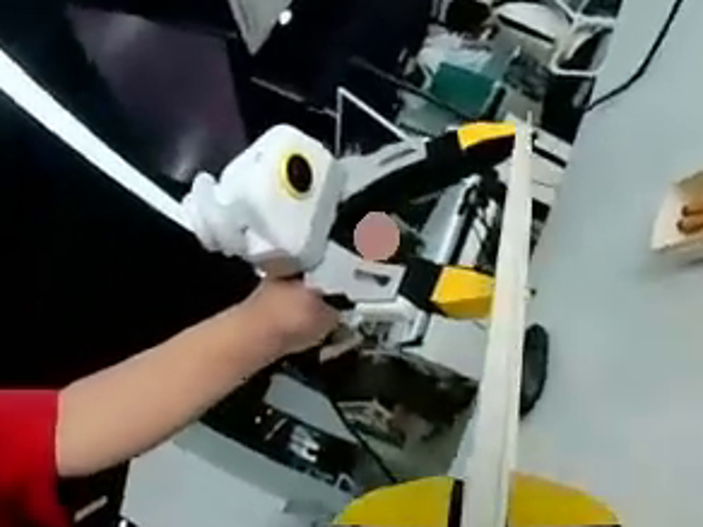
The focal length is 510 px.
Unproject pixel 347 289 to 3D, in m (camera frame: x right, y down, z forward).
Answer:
(-0.002, 0.015, 0.286)

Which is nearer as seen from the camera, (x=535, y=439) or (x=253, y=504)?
(x=535, y=439)

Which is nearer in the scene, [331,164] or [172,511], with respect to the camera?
[331,164]

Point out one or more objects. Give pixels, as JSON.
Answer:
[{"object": "lid", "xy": [494, 338]}]

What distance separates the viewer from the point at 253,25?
3.742 meters

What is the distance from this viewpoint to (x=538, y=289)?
1.930 ft

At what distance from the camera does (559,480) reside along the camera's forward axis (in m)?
0.326

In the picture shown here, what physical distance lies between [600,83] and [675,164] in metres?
0.438

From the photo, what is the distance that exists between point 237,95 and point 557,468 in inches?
27.29

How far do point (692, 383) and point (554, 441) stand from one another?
16.3 cm

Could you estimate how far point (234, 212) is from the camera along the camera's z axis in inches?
11.21

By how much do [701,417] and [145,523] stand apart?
4.213m

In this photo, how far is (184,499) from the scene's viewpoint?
135.64 inches

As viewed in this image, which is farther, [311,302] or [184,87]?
[184,87]

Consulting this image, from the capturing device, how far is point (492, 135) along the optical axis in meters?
0.292

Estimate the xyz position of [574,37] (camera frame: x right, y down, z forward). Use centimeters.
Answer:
(110.0, -117.8, 224.7)

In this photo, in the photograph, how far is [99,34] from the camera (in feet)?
2.300

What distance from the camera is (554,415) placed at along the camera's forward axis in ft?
1.272
